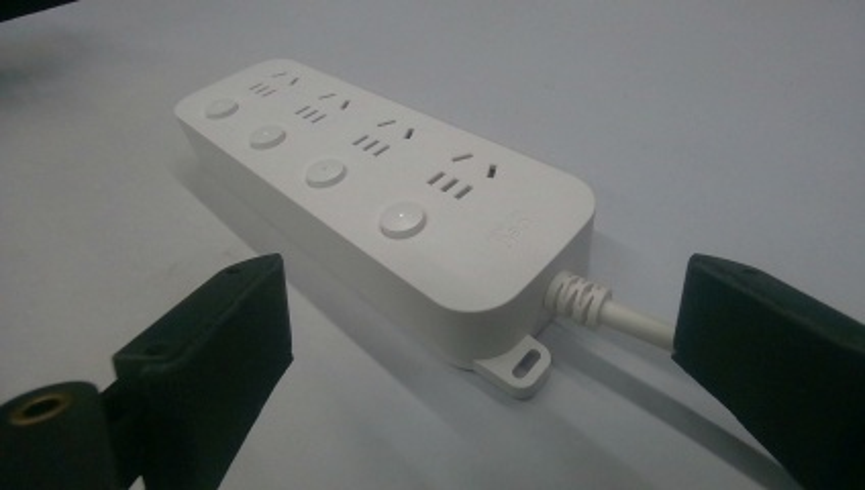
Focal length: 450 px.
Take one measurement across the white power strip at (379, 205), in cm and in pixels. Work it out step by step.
Real span ≈ 7.4 cm
Endpoints: (341, 278), (427, 117)
Apparent span = √((427 - 341)² + (278 - 117)²) = 183 px
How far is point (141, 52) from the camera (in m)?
0.364
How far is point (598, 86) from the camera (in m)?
0.250
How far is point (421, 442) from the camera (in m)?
0.126
